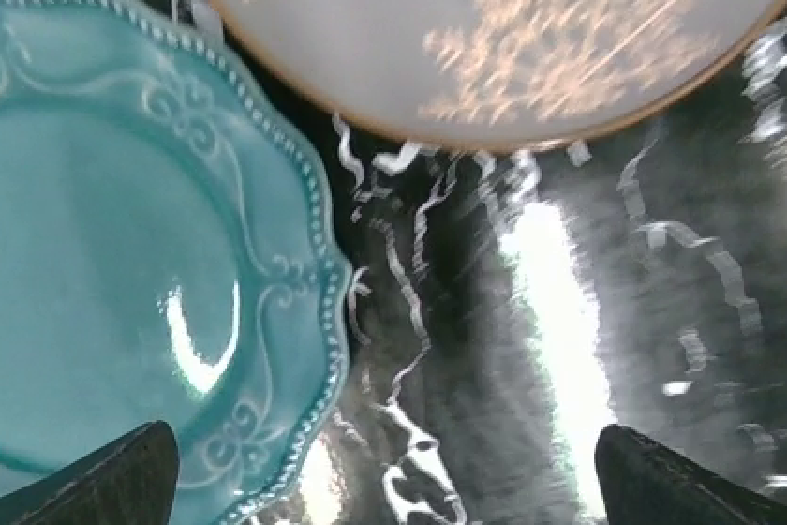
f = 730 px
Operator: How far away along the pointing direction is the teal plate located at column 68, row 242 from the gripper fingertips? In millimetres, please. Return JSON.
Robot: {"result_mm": 113}
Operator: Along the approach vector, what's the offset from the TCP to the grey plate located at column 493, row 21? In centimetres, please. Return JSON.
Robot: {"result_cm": 14.4}
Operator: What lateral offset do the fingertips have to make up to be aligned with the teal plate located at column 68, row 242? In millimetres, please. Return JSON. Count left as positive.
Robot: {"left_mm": 117}
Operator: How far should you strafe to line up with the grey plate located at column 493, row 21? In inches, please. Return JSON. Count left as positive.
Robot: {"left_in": -1.2}
